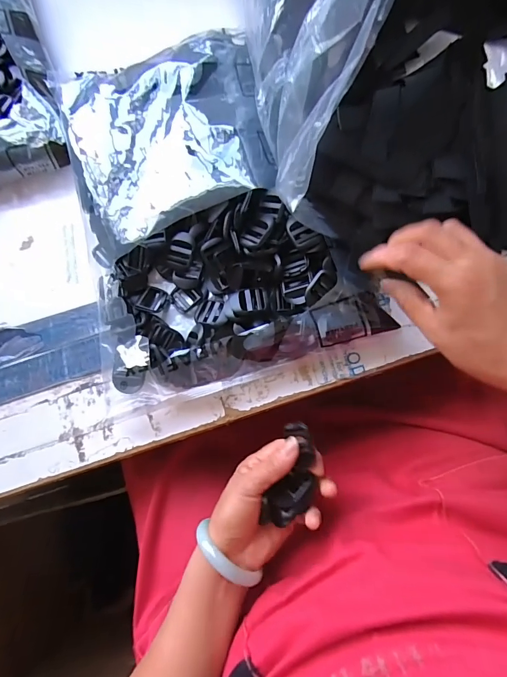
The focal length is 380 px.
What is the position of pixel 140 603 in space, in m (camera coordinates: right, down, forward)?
(-0.116, 0.271, 0.392)

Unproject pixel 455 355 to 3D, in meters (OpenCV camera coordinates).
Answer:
(0.147, 0.012, 0.280)

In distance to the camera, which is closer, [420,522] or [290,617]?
[290,617]

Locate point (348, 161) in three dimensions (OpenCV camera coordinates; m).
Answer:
(0.089, -0.166, 0.362)

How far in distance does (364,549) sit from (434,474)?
120 millimetres

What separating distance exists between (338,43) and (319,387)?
28.6 cm

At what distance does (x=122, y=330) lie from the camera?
392mm

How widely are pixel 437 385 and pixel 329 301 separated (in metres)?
0.171

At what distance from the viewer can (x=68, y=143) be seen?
0.402m

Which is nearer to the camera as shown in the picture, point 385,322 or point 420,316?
point 420,316

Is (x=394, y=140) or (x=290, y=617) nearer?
(x=290, y=617)

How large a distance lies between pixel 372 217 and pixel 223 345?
0.188 meters

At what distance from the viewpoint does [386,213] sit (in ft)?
1.183

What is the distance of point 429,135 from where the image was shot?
35.7 centimetres

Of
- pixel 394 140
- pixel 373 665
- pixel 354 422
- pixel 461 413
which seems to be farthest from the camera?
pixel 354 422

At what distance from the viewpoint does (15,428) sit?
0.400 metres

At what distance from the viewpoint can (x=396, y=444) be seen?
1.385ft

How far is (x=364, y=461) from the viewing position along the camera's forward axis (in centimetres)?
42.6

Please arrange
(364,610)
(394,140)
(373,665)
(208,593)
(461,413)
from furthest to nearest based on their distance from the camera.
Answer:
1. (461,413)
2. (394,140)
3. (208,593)
4. (364,610)
5. (373,665)

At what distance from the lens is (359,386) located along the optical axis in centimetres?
46.0

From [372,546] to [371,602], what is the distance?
4.6cm

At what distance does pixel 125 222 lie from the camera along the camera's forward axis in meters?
0.377

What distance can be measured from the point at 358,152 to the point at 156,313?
0.252m
